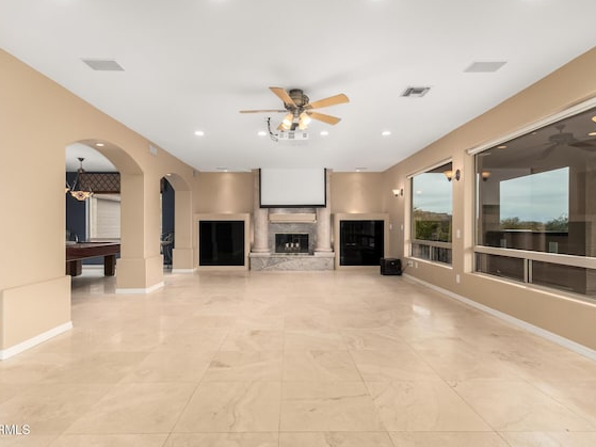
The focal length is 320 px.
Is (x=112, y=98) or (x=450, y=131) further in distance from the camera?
(x=450, y=131)

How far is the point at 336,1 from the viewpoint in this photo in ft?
8.28

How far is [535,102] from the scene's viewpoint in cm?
397

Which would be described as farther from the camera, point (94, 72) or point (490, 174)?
point (490, 174)

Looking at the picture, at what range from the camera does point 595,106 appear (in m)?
3.36

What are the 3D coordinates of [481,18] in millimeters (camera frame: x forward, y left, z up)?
(2745, -1553, 1734)

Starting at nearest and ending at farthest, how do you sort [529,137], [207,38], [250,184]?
[207,38], [529,137], [250,184]

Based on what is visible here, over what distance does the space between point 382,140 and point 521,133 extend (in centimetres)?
261

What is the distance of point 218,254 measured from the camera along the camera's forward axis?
9.81m

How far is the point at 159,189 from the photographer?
695cm

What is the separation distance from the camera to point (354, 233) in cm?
993

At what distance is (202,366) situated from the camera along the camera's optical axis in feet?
9.87

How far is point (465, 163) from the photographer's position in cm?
559

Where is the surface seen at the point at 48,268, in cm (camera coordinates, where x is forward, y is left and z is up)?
(382, 296, -53)

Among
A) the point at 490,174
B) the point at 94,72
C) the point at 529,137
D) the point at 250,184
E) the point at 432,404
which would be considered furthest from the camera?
the point at 250,184

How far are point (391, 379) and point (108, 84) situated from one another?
176 inches

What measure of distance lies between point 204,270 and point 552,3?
29.9 feet

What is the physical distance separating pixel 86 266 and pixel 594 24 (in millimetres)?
12288

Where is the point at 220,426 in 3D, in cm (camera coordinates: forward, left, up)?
(211, 51, -132)

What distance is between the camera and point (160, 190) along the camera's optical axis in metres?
7.04

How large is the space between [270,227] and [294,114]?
624 centimetres

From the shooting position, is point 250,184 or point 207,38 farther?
point 250,184

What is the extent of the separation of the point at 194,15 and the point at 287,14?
770mm
